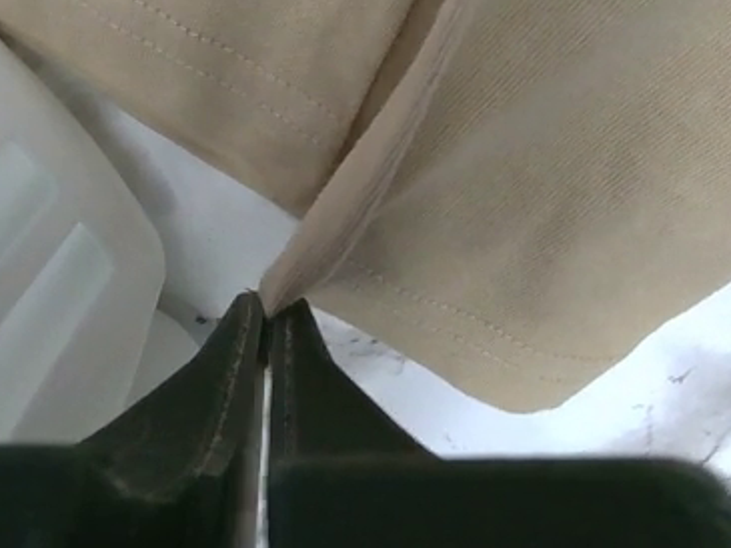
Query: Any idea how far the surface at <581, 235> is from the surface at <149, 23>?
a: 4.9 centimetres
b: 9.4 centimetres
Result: b: 9.4 centimetres
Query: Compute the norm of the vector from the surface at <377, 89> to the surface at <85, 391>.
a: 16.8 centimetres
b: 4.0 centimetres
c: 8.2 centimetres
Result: c: 8.2 centimetres
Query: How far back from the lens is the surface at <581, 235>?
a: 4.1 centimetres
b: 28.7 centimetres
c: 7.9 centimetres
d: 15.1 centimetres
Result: d: 15.1 centimetres
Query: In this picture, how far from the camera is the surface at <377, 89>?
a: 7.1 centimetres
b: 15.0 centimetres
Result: b: 15.0 centimetres
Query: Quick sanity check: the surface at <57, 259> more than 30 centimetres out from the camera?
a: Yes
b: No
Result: b: No
